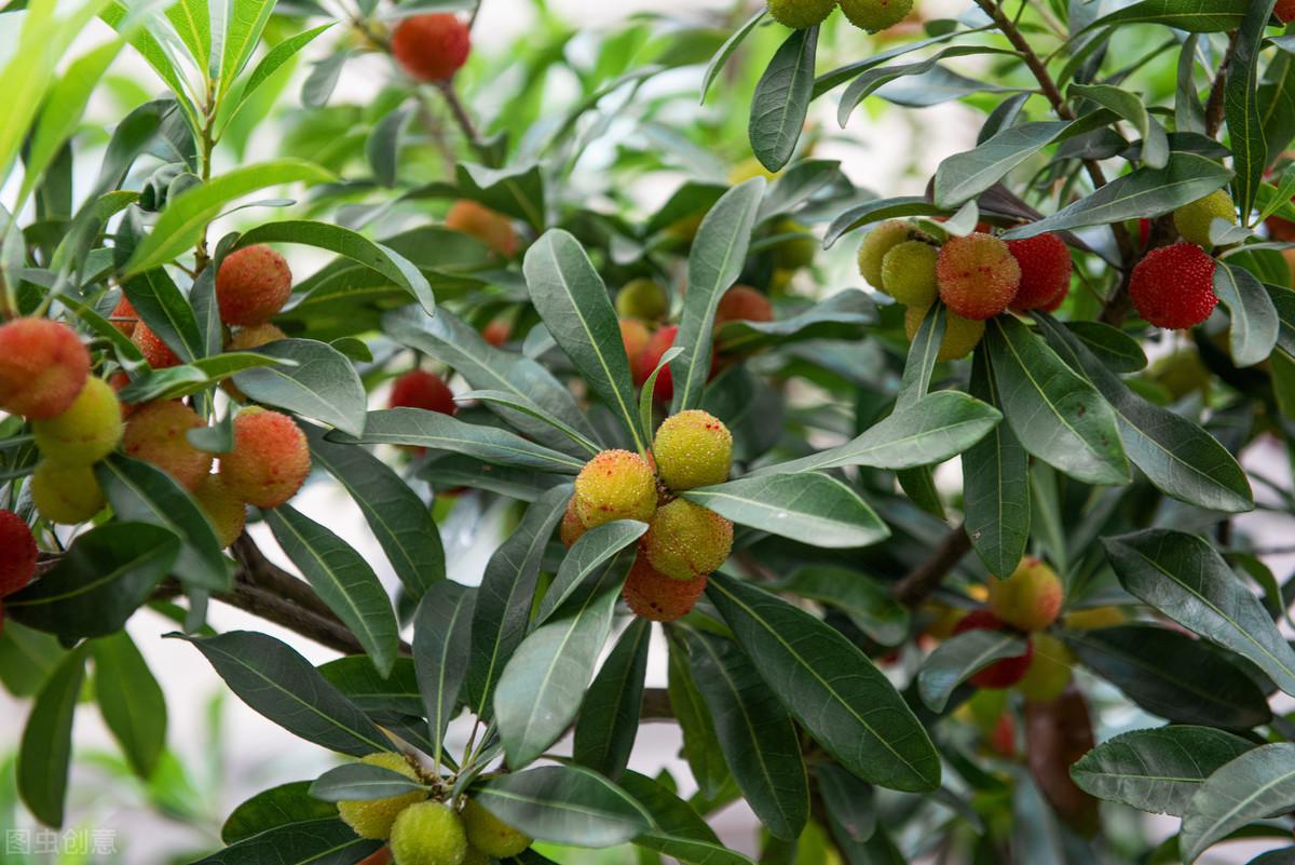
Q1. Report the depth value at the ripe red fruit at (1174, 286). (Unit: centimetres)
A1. 39.1 centimetres

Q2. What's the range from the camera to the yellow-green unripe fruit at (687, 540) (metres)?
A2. 0.374 metres

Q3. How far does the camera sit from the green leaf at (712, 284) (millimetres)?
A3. 423 millimetres

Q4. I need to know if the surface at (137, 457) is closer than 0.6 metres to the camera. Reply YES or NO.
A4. YES

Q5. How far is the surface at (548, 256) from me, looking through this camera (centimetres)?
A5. 42.2 centimetres

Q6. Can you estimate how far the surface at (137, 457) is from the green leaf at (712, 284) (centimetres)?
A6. 14.2 centimetres

